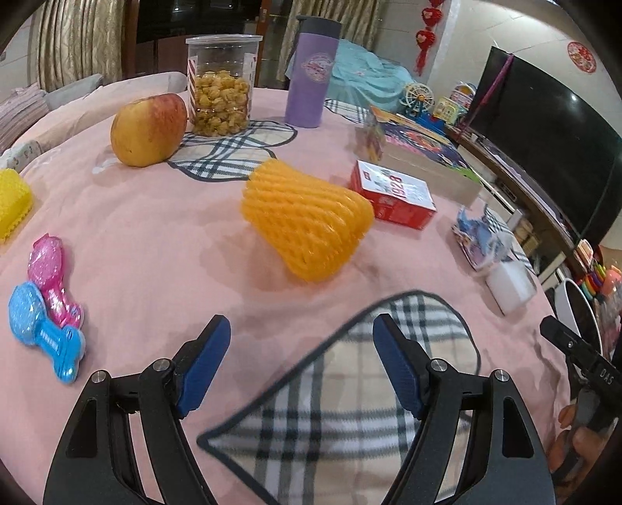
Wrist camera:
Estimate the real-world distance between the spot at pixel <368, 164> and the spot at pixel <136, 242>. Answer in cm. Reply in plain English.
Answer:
~22.0 centimeters
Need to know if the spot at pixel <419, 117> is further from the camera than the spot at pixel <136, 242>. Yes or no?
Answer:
yes
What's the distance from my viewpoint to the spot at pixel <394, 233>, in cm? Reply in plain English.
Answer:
Somewhere near 21.1 centimeters.
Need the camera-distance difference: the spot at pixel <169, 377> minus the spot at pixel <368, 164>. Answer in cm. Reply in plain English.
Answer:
Estimated -15.8 centimeters.
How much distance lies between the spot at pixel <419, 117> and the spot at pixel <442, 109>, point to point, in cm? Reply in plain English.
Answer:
20.8 centimeters
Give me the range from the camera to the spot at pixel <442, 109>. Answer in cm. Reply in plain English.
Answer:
Roughly 127.0 centimeters.
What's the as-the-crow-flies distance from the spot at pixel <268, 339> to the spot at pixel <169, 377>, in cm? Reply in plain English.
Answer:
Estimated: 6.9 centimeters.
